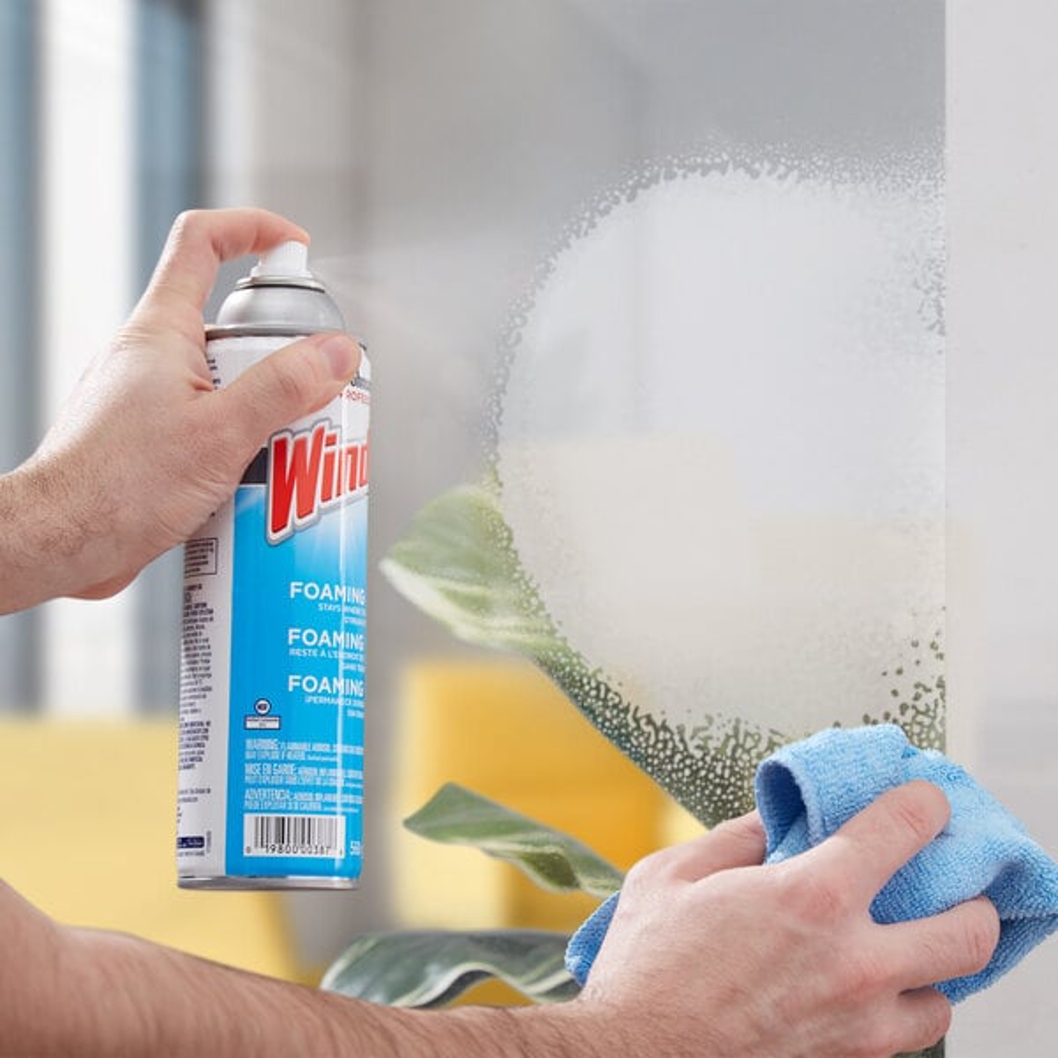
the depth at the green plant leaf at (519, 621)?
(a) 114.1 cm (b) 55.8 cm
a
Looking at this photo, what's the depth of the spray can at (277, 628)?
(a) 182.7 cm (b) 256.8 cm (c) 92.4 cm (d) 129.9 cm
c
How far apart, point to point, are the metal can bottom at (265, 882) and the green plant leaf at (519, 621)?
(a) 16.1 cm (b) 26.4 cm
b
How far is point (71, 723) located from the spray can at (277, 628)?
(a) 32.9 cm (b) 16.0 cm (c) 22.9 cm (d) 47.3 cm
a
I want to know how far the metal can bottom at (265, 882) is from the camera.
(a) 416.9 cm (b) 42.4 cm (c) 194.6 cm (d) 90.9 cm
d
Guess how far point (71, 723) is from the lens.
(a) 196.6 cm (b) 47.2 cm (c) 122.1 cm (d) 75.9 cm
c
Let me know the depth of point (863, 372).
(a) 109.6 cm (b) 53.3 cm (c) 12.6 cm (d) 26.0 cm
a
